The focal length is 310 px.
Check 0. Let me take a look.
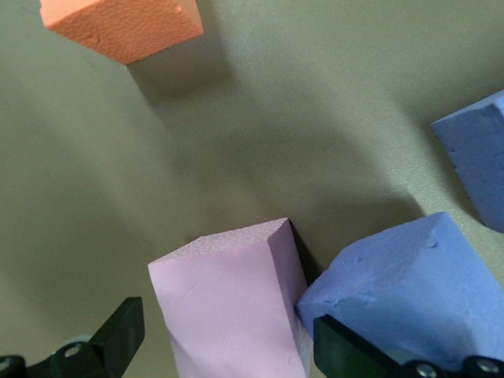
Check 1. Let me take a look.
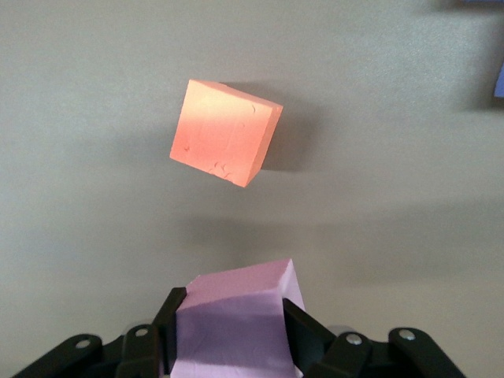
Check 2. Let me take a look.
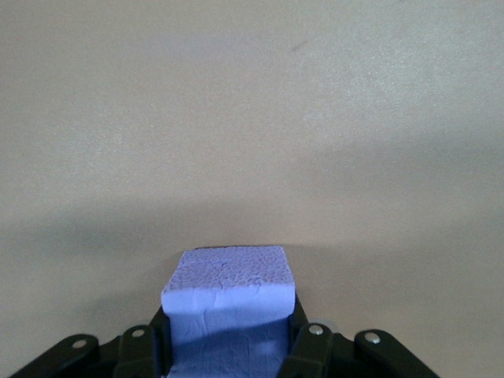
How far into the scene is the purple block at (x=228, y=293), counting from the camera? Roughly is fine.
12cm
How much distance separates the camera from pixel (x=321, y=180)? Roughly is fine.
18cm
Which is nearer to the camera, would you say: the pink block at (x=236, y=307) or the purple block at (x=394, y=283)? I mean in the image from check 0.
the purple block
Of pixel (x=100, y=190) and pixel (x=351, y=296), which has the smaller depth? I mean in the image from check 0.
pixel (x=351, y=296)
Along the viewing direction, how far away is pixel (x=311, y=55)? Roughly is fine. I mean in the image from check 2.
17cm
